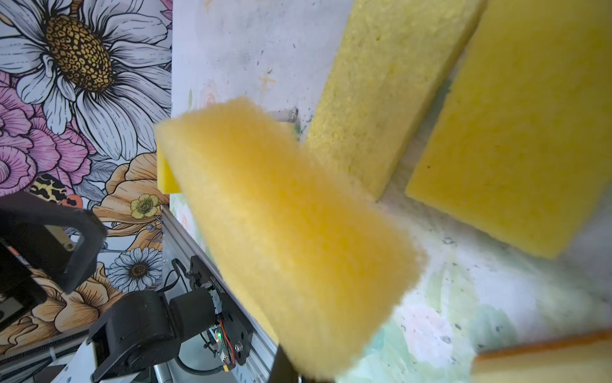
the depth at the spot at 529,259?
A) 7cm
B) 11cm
B
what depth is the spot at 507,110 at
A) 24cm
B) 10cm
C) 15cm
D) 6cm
B
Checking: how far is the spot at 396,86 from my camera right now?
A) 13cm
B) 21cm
A
